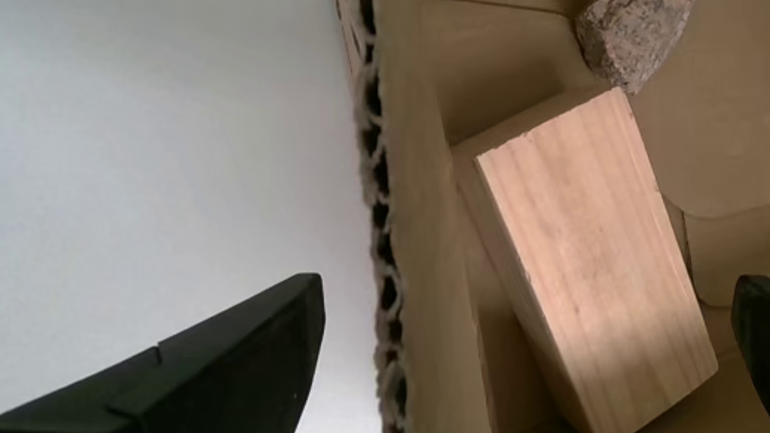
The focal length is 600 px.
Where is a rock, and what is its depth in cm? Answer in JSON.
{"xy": [631, 27], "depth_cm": 22.3}
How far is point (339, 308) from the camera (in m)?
0.221
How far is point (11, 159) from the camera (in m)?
0.186
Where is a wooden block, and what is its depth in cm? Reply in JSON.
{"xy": [558, 183], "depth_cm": 19.6}
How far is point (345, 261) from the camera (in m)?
0.220
